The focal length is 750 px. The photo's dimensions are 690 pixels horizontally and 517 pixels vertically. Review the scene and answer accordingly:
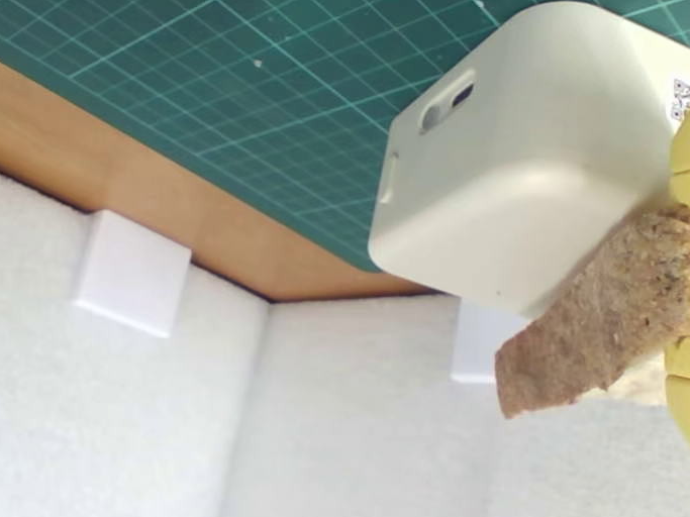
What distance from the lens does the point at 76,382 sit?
47.7cm

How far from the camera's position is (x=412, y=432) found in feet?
1.604

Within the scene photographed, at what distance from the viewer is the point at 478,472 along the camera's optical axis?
0.446m

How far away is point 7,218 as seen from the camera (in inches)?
17.71

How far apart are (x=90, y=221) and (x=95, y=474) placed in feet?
0.560

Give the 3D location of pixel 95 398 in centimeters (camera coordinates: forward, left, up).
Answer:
(48.7, 16.7, -9.4)

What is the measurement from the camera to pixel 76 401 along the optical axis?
1.566ft

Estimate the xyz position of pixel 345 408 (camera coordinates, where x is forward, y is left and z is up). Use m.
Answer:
(0.531, 0.000, -0.107)

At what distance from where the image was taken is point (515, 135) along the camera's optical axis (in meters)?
0.227

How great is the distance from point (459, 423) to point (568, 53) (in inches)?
11.35

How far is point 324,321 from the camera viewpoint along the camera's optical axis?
1.902 ft

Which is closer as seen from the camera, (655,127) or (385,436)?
(655,127)

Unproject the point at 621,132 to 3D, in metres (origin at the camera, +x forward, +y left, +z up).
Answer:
(0.224, -0.078, 0.035)

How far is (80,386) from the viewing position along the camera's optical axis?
18.89 inches

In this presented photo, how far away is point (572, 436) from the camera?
1.349 feet

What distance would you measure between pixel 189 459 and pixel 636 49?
16.70 inches

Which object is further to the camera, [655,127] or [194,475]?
[194,475]

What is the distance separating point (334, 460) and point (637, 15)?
0.367 m

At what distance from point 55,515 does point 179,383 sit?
0.127 m

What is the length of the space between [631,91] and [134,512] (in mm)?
420

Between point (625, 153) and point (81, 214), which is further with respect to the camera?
point (81, 214)
